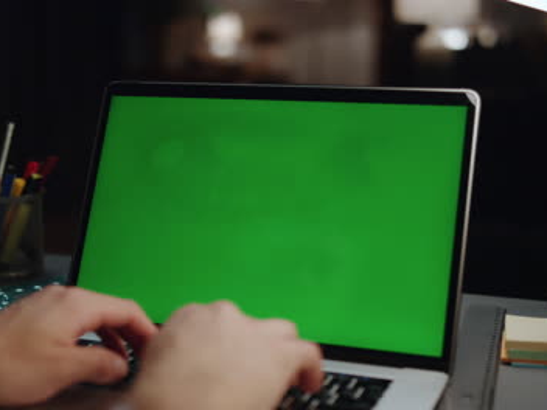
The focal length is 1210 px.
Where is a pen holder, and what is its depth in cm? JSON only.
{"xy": [8, 236], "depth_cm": 143.0}
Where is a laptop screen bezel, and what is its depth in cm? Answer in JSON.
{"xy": [339, 98], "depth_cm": 117.0}
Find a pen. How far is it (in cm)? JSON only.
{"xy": [20, 221], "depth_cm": 142.8}
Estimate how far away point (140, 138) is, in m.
1.25
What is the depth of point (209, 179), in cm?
120.9
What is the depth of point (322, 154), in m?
1.17
